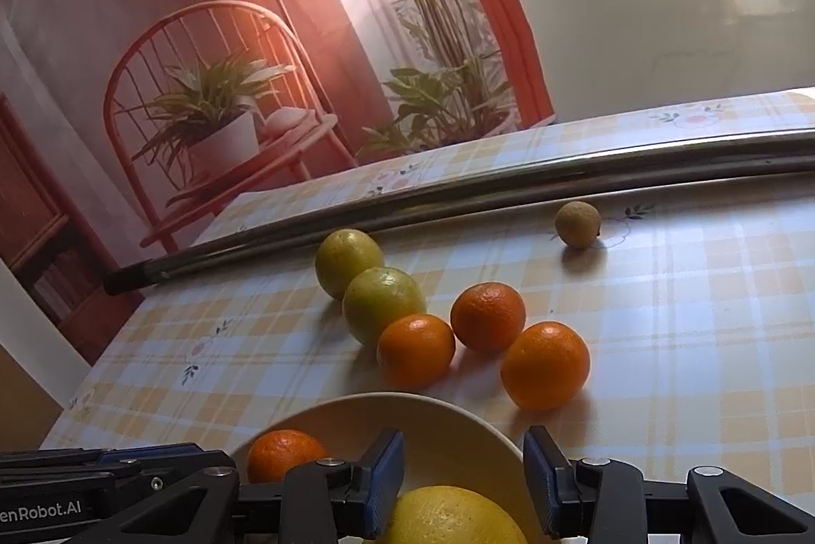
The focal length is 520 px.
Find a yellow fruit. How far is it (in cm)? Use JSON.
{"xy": [347, 250], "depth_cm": 32.2}
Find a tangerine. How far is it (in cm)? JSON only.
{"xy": [489, 313], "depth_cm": 24.9}
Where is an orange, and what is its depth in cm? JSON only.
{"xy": [547, 366], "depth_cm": 20.9}
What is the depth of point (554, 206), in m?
0.341
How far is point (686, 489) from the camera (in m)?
0.088
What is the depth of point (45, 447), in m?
0.374
